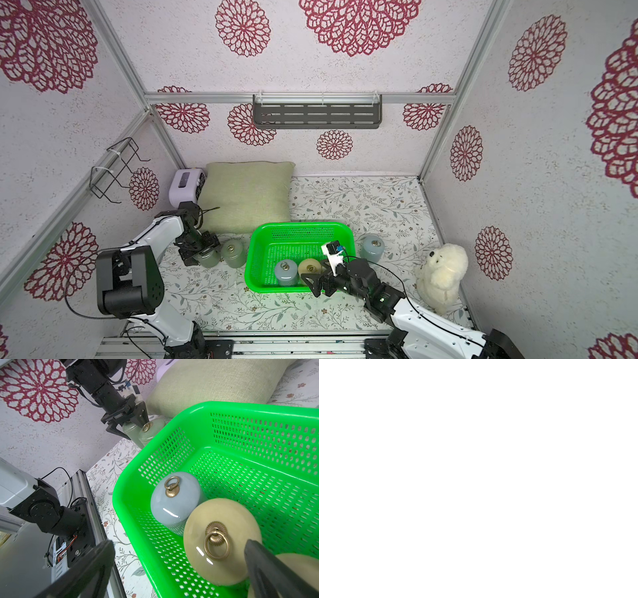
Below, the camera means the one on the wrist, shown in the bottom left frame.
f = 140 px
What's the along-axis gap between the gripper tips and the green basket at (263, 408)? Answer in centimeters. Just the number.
17.0
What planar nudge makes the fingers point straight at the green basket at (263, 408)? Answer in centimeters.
right: 12.7; up: 6.8
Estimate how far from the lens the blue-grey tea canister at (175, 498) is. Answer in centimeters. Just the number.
19.3
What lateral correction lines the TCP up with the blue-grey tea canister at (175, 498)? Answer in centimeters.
left: 0.6
